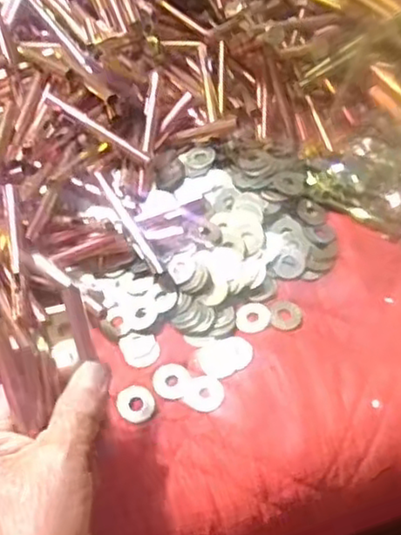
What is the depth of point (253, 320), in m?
0.427
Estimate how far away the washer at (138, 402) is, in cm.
39.8
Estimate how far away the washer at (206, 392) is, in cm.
40.0
